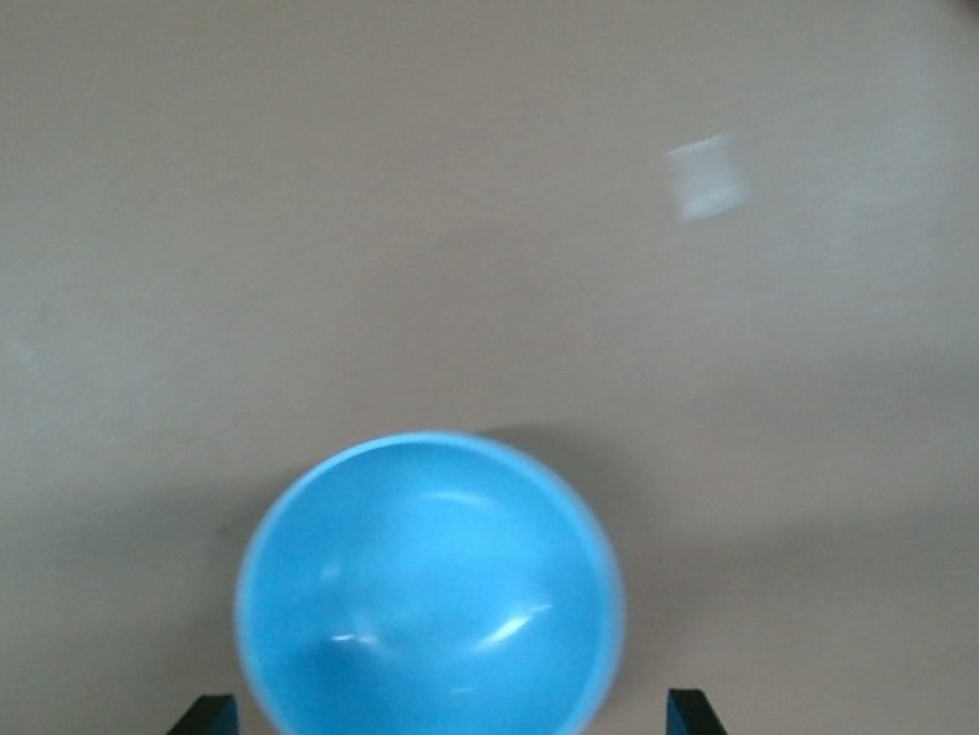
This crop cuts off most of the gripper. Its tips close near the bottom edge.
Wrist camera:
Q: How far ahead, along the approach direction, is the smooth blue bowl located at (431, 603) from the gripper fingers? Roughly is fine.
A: That'd be 14 centimetres.
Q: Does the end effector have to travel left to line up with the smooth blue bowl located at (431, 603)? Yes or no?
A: Yes.
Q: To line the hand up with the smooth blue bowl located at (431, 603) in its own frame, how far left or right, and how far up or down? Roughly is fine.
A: It's 2 centimetres left and 2 centimetres down.
